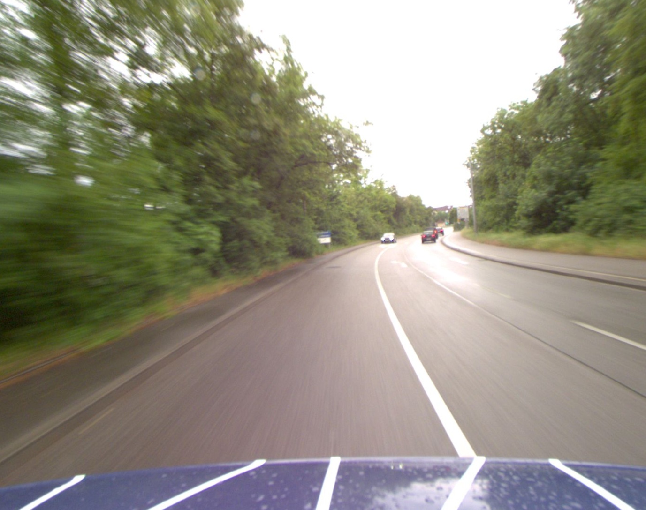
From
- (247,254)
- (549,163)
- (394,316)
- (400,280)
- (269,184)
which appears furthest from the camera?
(549,163)

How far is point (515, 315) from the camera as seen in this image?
8.90 m

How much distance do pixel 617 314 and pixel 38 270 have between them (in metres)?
10.2

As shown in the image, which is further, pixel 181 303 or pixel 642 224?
pixel 642 224

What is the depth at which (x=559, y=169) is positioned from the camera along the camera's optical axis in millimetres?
27113

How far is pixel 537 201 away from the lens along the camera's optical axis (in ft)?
84.6

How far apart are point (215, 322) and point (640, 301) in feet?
30.8

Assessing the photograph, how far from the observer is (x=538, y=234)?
27.2m

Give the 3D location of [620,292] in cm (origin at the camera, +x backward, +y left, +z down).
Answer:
(-1053, -750, 95)

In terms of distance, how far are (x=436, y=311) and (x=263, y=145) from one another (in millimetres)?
9586

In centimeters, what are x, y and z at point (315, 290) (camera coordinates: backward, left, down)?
(-1385, 22, 115)

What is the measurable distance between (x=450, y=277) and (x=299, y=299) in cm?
759

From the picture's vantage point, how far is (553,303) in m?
10.1

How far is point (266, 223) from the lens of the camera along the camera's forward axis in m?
15.6

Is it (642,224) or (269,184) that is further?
(269,184)

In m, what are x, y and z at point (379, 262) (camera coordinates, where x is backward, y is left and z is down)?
(-28.46, -3.79, 0.47)

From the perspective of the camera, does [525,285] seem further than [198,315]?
Yes

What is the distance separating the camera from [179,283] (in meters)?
10.8

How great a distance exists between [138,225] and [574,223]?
24.2 metres

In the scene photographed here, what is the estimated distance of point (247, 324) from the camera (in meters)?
8.91

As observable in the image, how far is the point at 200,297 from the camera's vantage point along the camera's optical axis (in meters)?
11.3

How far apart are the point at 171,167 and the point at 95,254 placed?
8.69 metres

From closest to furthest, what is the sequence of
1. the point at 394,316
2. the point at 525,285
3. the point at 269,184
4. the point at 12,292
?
the point at 12,292 → the point at 394,316 → the point at 525,285 → the point at 269,184
